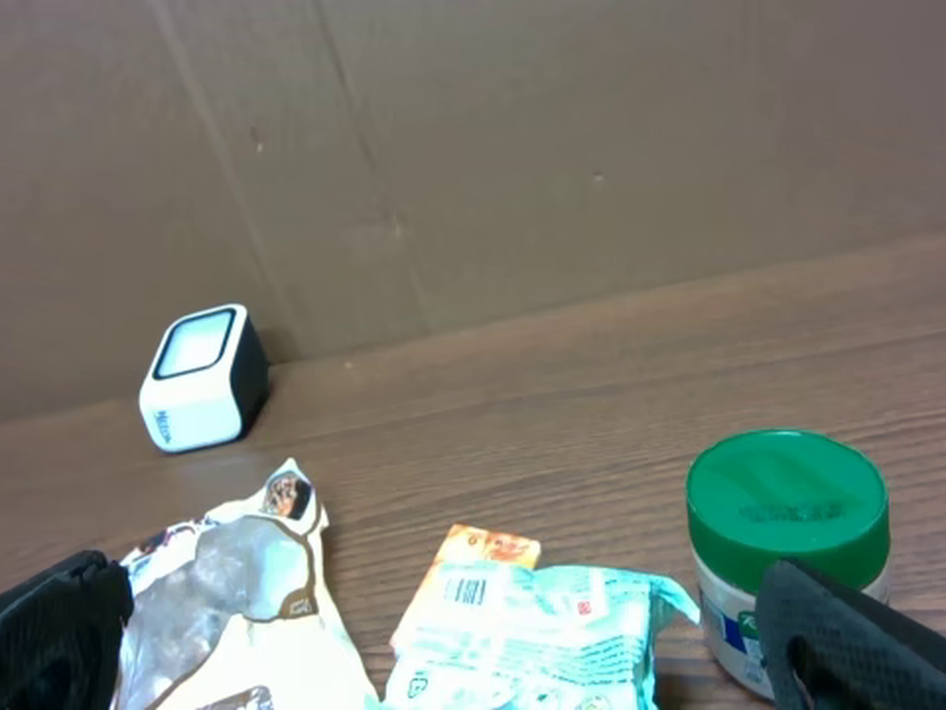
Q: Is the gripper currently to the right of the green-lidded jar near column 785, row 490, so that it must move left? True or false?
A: false
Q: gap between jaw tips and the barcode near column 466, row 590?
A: 19.8 cm
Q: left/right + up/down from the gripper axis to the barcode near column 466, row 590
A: right by 0.5 cm; down by 14.0 cm
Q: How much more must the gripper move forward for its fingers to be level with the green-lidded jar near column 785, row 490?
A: 11.7 cm
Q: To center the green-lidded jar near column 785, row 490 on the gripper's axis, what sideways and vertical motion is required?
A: right by 11.9 cm; down by 6.9 cm
